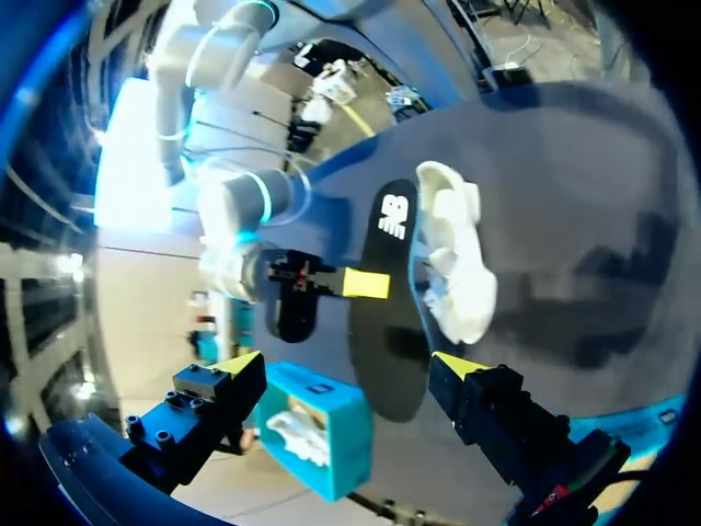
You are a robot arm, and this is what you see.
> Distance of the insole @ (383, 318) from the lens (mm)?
It's 213 mm away.
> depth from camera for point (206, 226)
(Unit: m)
The depth is 0.347 m.
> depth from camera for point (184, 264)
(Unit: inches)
Maybe 69.8 in.
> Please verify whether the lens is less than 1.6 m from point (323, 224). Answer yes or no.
yes
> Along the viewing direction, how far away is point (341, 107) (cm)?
Roughly 191.6 cm.
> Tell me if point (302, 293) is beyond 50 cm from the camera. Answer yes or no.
no
